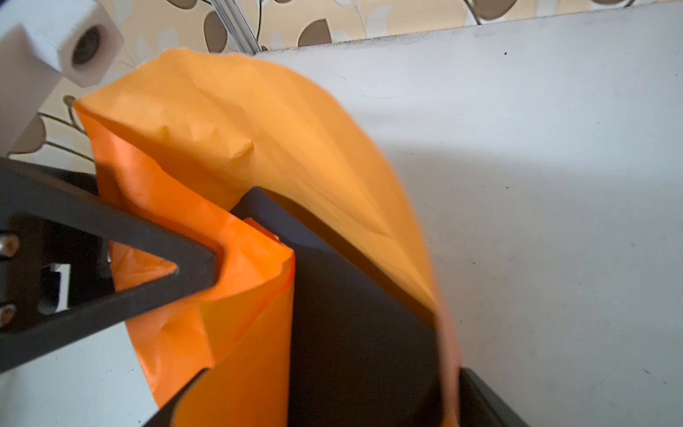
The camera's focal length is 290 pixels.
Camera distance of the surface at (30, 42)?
About 10.2 cm.
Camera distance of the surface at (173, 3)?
About 57.2 cm.
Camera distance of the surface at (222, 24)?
About 65.8 cm.
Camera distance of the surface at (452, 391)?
About 8.3 cm.
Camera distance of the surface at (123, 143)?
About 10.2 cm.
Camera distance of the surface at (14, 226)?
About 8.8 cm.
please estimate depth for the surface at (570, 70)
About 29.8 cm.
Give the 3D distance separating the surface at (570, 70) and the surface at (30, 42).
About 40.3 cm.
